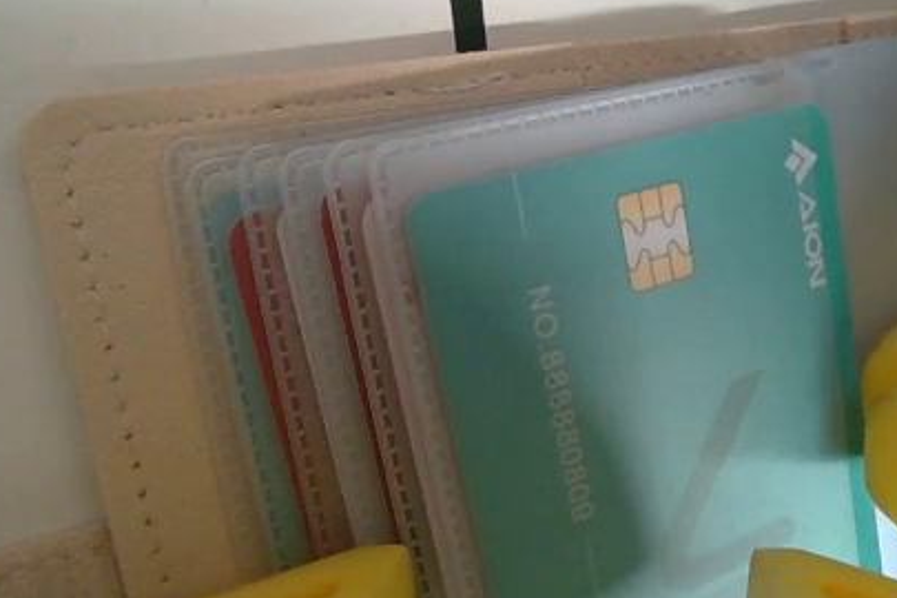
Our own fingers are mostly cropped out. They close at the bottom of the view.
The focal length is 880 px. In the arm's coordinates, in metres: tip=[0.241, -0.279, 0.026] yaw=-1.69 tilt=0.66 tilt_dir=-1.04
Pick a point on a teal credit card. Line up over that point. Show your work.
Teal credit card: at (638, 308)
Spot straight below the gripper: (566, 578)
Gap right in the picture ≈ 0.009 m
Gap up in the picture ≈ 0.029 m
Picture right, in the arm's axes = (cos(yaw), sin(yaw)) = (cos(-1.69), sin(-1.69)) = (-0.119, -0.993)
Picture up, in the arm's axes = (-sin(yaw), cos(yaw)) = (0.993, -0.119)
Move = gap right × picture right + gap up × picture up = 0.009 × (-0.119, -0.993) + 0.029 × (0.993, -0.119) = (0.028, -0.012) m
Goal = tip + move = (0.241, -0.279) + (0.028, -0.012) = (0.269, -0.291) m
Distance to move = √(0.028² + (-0.012)²) = 0.030 m
Lined up before moving (within 0.02 m)? 0.030 ≥ 0.02, so no
